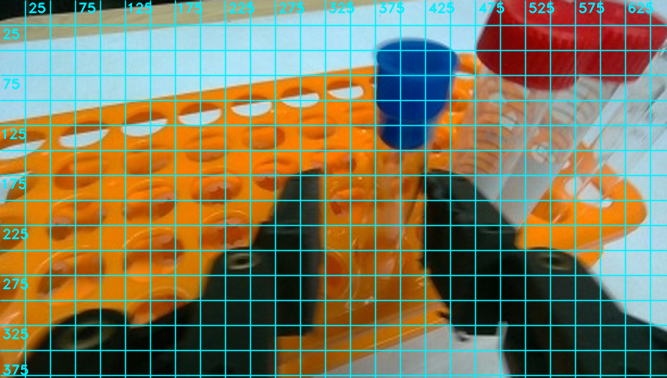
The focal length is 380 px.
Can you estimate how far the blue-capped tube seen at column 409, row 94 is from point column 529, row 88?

2 cm

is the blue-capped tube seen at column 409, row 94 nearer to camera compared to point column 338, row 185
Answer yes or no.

Yes

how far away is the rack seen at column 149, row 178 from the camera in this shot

14 cm

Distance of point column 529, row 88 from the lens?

7 cm

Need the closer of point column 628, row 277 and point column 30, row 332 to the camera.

Point column 30, row 332

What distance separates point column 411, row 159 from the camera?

9 cm

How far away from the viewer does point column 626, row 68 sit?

8 cm

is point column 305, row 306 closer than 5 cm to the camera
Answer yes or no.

No

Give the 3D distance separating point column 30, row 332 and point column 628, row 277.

23 cm

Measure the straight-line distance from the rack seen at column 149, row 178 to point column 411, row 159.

10 cm

